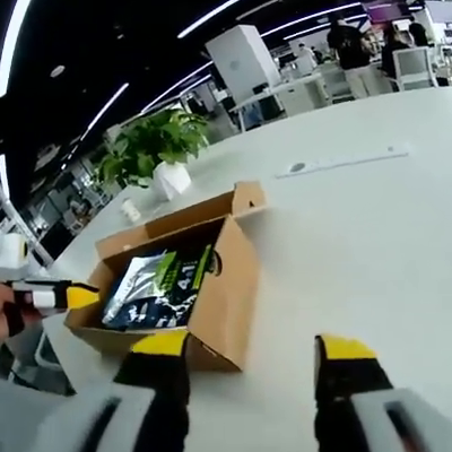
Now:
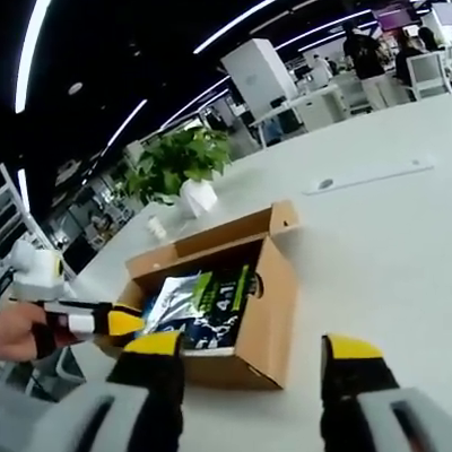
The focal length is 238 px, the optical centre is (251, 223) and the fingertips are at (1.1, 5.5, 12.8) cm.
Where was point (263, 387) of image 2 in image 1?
[222, 368]
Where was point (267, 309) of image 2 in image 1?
[224, 287]
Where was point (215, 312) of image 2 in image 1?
[175, 291]
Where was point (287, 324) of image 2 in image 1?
[248, 306]
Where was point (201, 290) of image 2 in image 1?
[164, 270]
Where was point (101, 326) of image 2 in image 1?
[60, 301]
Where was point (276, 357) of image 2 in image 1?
[234, 338]
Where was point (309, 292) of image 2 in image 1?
[273, 274]
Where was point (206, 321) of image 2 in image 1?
[166, 300]
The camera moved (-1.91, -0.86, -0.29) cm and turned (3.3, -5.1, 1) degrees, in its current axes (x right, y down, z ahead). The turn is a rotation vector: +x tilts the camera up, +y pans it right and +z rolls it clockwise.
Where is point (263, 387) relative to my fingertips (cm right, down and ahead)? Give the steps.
Same point in image 1: (222, 368)
Lens distortion: too large to triangulate
Depth ≈ 20.2 cm
Right of the camera ≈ 1.2 cm
Down from the camera ≈ 16.7 cm
From the fingertips = (right, down, depth) − fingertips = (1.2, 16.7, 20.2) − (1.1, 5.5, 12.8) = (0.1, 11.2, 7.4) cm
Between the fingers? no
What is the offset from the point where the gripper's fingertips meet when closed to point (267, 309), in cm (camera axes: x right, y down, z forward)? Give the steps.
Same point in image 1: (224, 287)
Lens distortion: small
Corrected for the turn = (224, 287) rotated by (-3.3, 5.1, -1) degrees = (246, 302)
Parallax in x = 246 − 267 = -21 px
Pixels from centre = 246 − 251 = -5 px
Depth = (focal length × move right − pixels from centre × move ahead) ÷ parallax = (238 × (-1.91) − (-5) × (-0.29)) ÷ (-21) = (-454.58 − 1.45) ÷ (-21) = -456.03 ÷ (-21) = 21.7 cm
Right of the camera ≈ 1.5 cm
Down from the camera ≈ 8.2 cm
From the fingertips = (right, down, depth) − fingertips = (1.5, 8.2, 21.7) − (1.1, 5.5, 12.8) = (0.4, 2.7, 8.9) cm
Between the fingers? no
